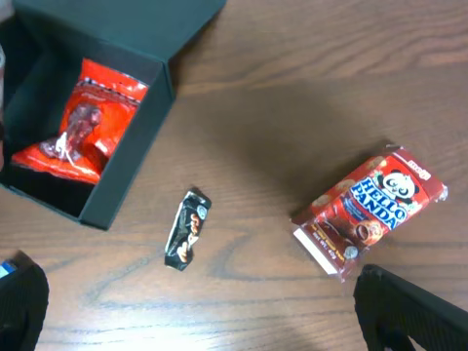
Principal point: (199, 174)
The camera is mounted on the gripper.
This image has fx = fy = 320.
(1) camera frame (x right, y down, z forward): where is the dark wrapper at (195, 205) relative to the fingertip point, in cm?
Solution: (-0.4, -0.1, 25.1)
